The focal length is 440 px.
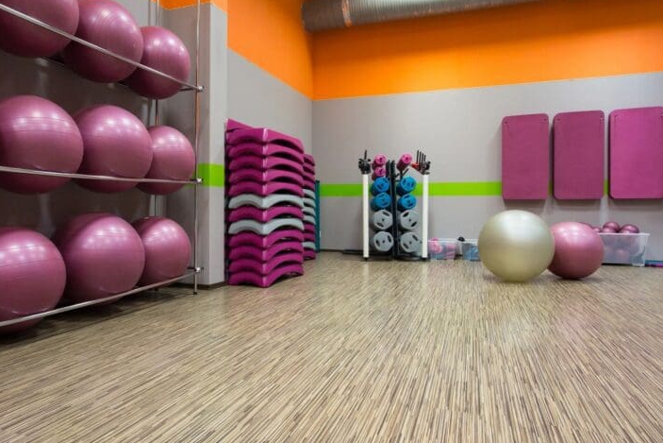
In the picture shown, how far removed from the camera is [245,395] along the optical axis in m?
1.45

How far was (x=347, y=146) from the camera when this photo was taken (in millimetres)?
6464

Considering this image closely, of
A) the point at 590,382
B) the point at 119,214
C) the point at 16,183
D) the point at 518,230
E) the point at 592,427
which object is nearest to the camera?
the point at 592,427

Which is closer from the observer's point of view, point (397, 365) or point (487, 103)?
point (397, 365)

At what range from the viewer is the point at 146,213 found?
3227 mm

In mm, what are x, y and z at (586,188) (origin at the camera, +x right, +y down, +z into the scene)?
(3015, -402, 5477)

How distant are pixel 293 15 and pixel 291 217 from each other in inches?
133

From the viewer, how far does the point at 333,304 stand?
2.90m

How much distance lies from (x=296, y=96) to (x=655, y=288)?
14.6 ft

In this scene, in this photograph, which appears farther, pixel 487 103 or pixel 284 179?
pixel 487 103

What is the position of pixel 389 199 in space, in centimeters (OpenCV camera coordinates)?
(71, -28, 556)

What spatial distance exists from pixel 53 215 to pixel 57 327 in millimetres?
682

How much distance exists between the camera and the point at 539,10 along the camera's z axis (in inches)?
225

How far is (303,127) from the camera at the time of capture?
20.5 ft

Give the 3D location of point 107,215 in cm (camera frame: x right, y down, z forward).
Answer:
(-128, -3, 240)

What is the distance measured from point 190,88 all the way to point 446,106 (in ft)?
13.0

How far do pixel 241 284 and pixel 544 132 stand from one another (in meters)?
4.25

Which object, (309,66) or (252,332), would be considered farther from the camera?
(309,66)

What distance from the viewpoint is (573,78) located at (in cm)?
564

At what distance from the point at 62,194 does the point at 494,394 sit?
252 centimetres

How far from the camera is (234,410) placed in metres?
1.33

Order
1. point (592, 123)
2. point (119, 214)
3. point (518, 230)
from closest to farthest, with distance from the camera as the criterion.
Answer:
point (119, 214), point (518, 230), point (592, 123)

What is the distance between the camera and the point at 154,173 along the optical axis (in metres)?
2.70
